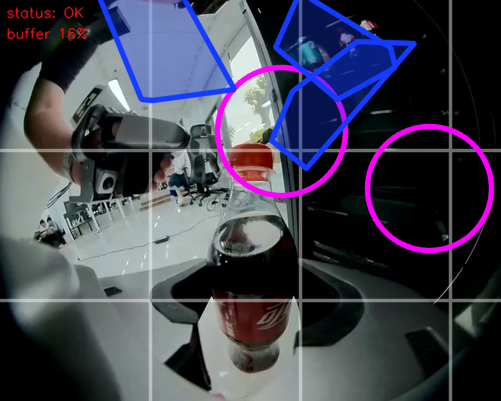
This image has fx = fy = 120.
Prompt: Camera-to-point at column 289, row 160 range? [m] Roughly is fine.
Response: 0.3 metres

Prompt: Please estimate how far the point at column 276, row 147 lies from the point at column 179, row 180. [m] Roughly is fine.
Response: 1.8 metres

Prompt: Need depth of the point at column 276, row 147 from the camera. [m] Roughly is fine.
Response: 0.9 metres

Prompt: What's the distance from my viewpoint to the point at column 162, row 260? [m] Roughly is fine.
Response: 0.6 metres

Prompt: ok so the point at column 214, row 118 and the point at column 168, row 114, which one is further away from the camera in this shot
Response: The point at column 168, row 114

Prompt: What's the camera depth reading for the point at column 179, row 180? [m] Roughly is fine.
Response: 1.9 metres

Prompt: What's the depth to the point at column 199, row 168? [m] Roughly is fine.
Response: 1.6 metres

